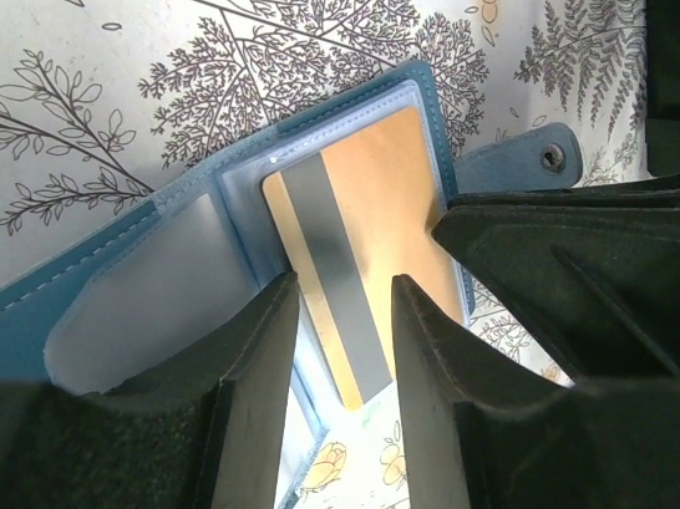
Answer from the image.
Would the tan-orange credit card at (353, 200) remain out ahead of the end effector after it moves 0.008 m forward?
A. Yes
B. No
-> A.
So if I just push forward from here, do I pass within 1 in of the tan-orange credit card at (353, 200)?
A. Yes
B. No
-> A.
